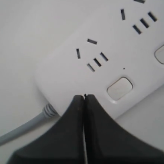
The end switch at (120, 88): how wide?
0.011 meters
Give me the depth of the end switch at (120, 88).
0.127 meters
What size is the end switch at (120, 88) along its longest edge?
0.018 meters
